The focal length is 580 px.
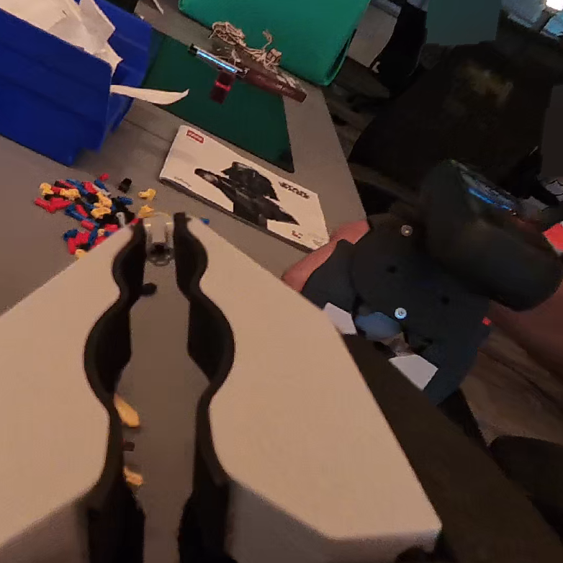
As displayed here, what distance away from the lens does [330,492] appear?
73mm

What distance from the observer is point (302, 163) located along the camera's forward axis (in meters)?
0.865

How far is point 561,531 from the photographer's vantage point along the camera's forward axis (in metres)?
0.528

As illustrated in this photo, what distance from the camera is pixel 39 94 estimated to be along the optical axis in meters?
0.445

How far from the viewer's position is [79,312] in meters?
0.095

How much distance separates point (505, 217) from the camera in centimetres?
24.6

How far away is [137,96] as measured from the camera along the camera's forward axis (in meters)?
0.551

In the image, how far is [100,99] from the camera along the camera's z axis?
448mm

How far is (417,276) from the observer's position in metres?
0.314
